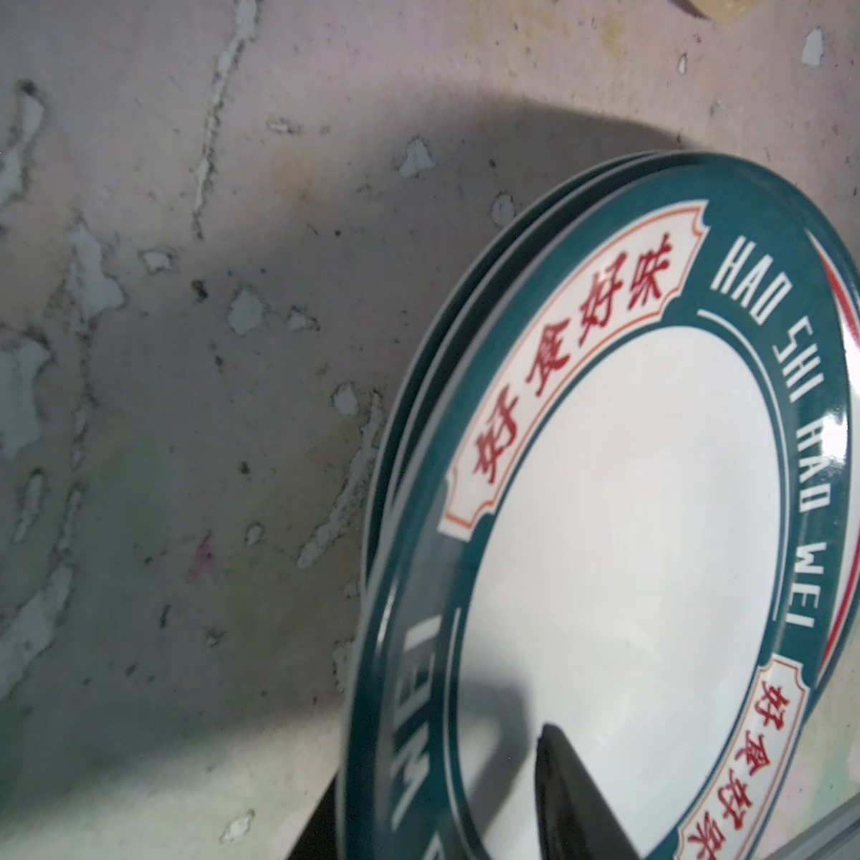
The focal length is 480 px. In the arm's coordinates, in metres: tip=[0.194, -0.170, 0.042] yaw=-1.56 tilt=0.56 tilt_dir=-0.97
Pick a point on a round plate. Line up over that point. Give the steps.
Round plate: pixel (631, 521)
Where the gripper would land: (461, 733)
Gap right in the image: about 0.052 m
Gap up in the image: about 0.031 m
Image right, in the arm's axes = (cos(yaw), sin(yaw)) = (cos(-1.56), sin(-1.56)) = (0.011, -1.000)
Image up, in the arm's axes = (-sin(yaw), cos(yaw)) = (1.000, 0.011)
Move = gap right * image right + gap up * image up = 0.052 * (0.011, -1.000) + 0.031 * (1.000, 0.011) = (0.032, -0.052) m
New position = tip + move = (0.194, -0.170) + (0.032, -0.052) = (0.226, -0.222) m
Length of the move = sqrt(0.032^2 + (-0.052)^2) = 0.061 m
Already lined up (within 0.02 m)? 0.061 >= 0.02, so no
